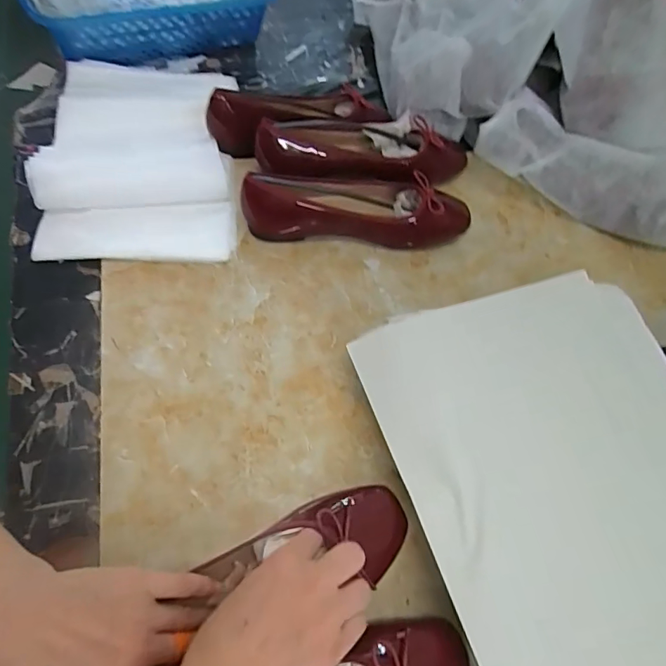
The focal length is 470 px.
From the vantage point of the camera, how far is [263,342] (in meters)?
0.47

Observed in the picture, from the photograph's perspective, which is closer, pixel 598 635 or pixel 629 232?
pixel 598 635

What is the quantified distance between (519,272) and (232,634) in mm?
478

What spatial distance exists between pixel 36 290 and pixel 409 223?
39.8cm

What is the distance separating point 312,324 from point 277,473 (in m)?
0.15

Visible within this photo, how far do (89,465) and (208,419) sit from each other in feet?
0.36

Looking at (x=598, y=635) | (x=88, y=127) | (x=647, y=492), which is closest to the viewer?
(x=598, y=635)

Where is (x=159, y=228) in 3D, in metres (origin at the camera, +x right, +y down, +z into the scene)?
(-0.191, -0.113, 0.510)

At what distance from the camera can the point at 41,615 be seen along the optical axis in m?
0.25

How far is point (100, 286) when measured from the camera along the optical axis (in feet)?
1.54

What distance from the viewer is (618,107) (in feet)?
1.88

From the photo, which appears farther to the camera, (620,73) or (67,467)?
(620,73)

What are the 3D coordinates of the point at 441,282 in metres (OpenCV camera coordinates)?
(0.121, -0.057, 0.540)

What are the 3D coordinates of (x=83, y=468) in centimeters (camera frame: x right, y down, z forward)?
(-22.0, 11.9, 40.0)

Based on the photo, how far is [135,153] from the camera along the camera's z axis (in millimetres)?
522

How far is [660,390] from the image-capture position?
0.46 meters

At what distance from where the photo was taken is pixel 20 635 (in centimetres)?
24.1

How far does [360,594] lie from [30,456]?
11.88 inches

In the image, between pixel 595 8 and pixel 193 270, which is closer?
pixel 193 270

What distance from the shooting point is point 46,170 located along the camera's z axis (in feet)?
1.59

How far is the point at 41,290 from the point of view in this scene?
1.538 ft

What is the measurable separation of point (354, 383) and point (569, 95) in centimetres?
43.4

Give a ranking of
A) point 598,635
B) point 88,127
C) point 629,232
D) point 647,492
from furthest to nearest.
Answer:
1. point 629,232
2. point 88,127
3. point 647,492
4. point 598,635
